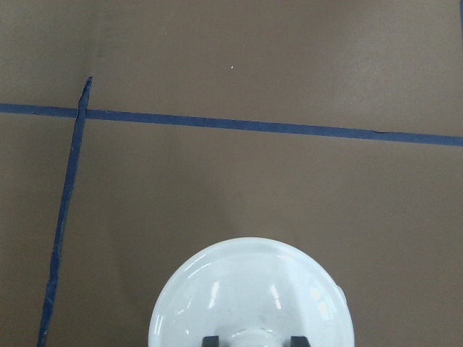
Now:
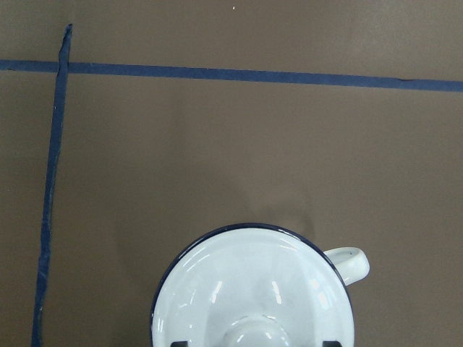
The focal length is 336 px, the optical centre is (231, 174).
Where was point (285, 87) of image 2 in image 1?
[275, 136]
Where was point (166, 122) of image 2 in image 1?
[169, 164]
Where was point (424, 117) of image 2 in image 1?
[398, 165]
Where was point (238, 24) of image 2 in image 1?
[235, 81]
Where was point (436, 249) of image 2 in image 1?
[411, 285]
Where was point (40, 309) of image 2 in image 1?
[45, 332]
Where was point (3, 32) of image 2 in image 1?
[31, 82]
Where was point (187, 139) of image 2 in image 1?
[187, 179]
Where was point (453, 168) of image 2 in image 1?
[426, 212]
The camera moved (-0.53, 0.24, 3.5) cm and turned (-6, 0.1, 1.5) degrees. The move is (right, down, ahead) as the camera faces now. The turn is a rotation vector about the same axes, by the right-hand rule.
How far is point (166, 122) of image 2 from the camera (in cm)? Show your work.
Match in image 1: (169, 164)
Lens distortion: small
Corrected for the turn = (169, 164) rotated by (6, -0.1, -1.5) degrees = (167, 130)
Parallax in y = 130 - 122 = 8 px, too small to triangulate
Depth ≈ 29.5 cm
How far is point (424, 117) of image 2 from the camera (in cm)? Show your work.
Match in image 1: (398, 165)
Lens distortion: small
Corrected for the turn = (398, 165) rotated by (6, -0.1, -1.5) degrees = (398, 125)
Parallax in x = 398 - 424 = -26 px
Pixels from centre = 398 - 231 = 167 px
Depth = (focal length * move right - pixels from centre * move ahead) / parallax = (336 * (-0.53) - 167 * 3.5) / (-26) = (-178.08 - 584.5) / (-26) = -762.58 / (-26) = 29.3 cm
